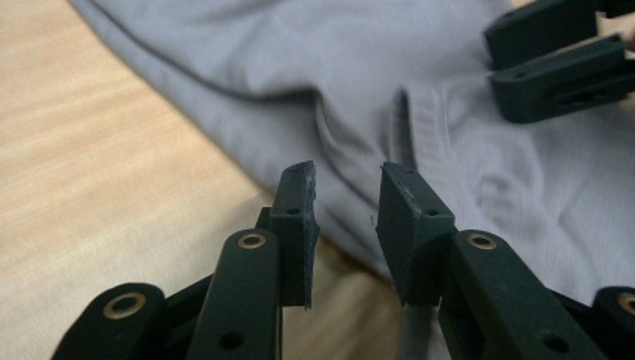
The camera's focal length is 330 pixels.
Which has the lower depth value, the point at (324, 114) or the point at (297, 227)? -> the point at (297, 227)
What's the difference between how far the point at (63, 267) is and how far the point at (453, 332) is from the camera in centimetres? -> 4.3 centimeters
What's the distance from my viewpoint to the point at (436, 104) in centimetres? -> 14.6 centimeters
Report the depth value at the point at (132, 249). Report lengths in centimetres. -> 11.2 centimeters
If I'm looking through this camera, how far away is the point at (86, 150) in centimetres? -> 12.9 centimeters
